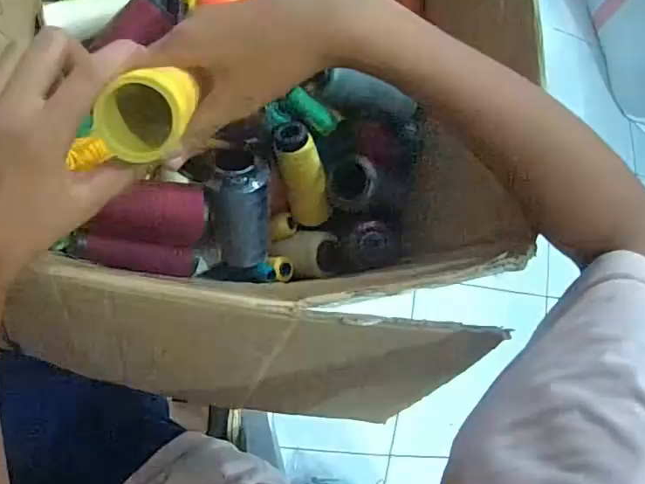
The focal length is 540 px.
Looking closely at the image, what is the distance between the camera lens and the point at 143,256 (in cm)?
44.4

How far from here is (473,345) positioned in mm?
338

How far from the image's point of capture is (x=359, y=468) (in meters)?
1.069

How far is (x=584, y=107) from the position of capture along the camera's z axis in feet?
4.403

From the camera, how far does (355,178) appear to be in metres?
0.507

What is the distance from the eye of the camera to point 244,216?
1.591 ft
